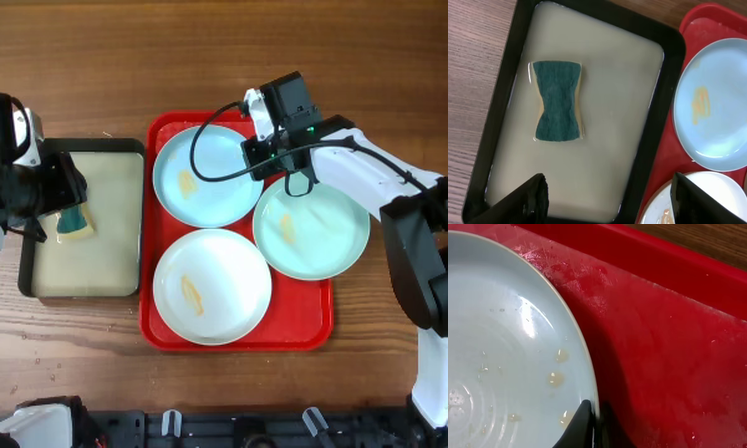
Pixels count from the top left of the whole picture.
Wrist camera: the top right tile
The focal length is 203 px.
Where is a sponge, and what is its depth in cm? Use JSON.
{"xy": [557, 101], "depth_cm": 21.8}
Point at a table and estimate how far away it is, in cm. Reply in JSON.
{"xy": [453, 74], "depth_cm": 22.0}
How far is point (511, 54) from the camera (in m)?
0.21
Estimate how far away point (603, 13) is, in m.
0.23
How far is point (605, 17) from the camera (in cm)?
24.0
